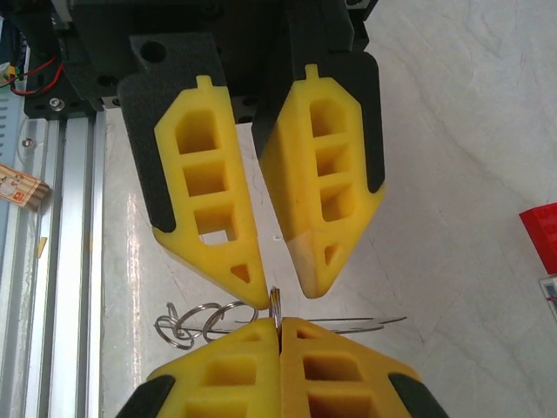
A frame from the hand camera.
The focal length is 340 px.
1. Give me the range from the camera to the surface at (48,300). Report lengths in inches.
About 11.8 in.
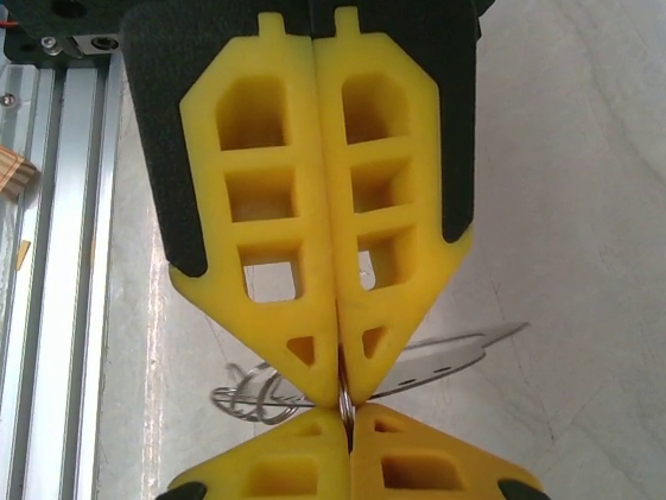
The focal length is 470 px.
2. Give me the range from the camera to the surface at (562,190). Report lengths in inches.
About 12.9 in.
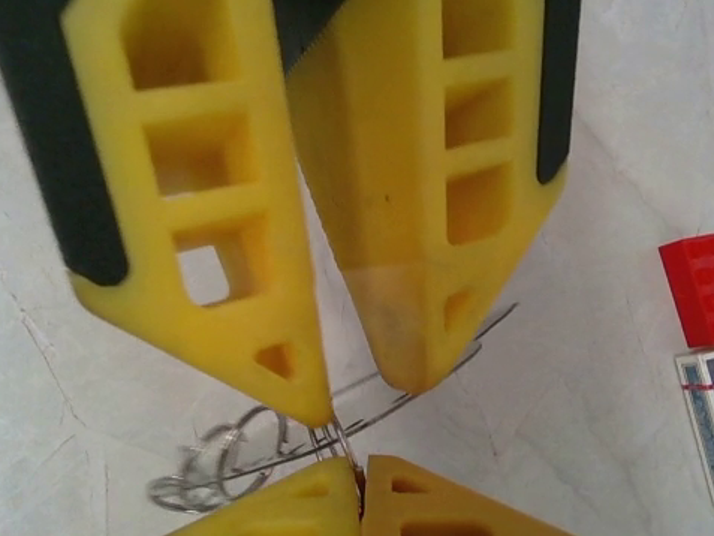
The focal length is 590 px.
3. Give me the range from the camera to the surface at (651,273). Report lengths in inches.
About 14.0 in.
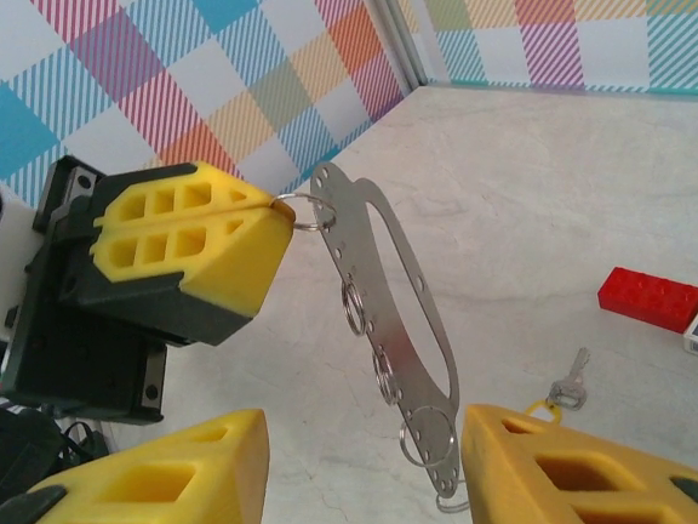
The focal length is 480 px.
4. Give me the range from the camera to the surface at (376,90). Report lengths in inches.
About 34.7 in.
